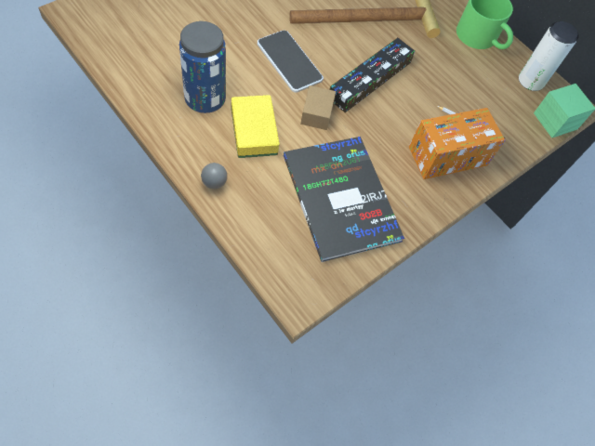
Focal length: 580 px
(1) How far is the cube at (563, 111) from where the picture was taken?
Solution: About 40.8 in from the camera.
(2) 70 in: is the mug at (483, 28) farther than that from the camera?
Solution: No
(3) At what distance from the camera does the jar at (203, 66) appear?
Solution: The camera is 36.1 in from the jar at (203, 66).
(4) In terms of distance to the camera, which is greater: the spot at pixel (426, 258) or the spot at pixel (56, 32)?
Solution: Probably the spot at pixel (426, 258).
